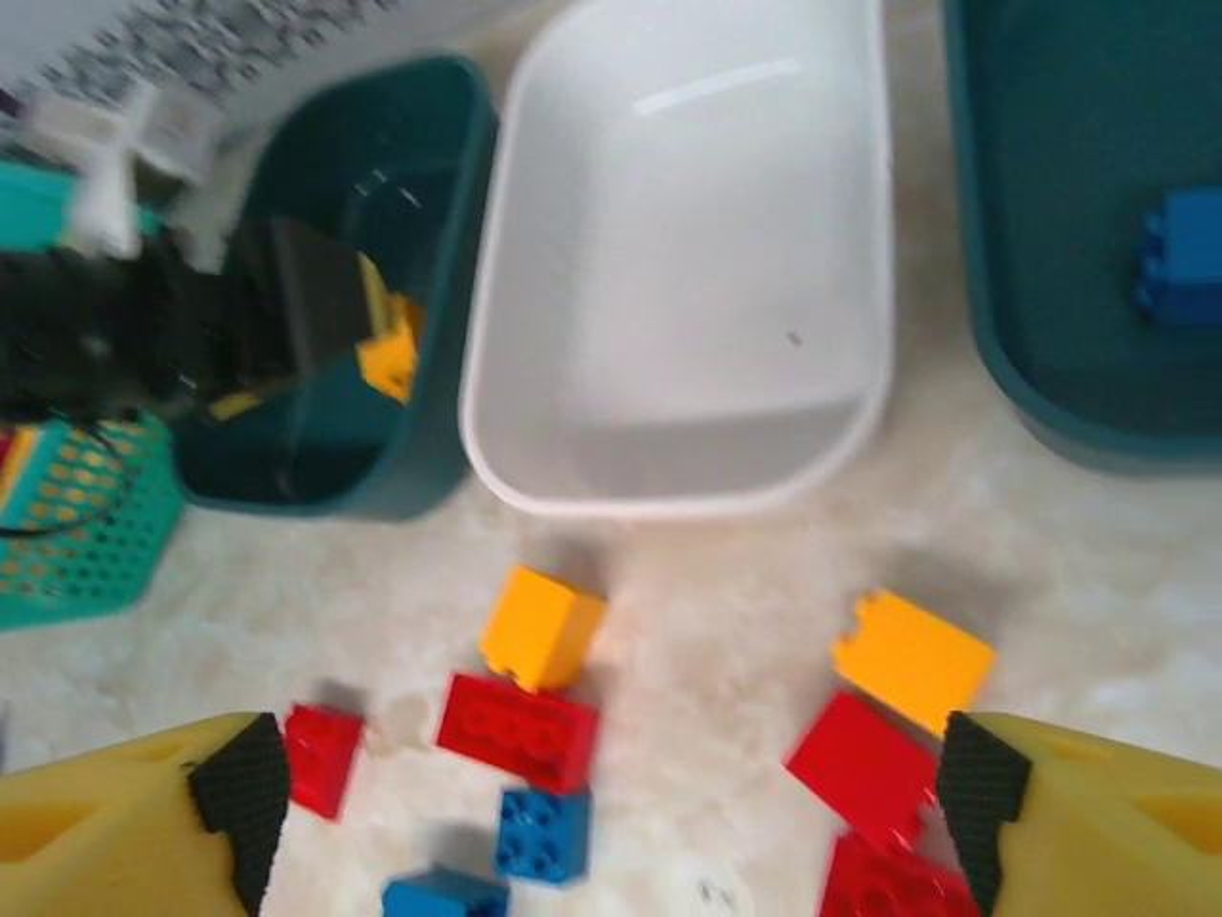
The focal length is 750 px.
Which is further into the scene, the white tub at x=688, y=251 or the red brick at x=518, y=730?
white tub
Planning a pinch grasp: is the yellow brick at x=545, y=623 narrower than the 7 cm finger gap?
yes
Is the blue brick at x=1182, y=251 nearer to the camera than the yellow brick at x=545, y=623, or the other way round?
blue brick
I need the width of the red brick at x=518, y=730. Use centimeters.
3.1
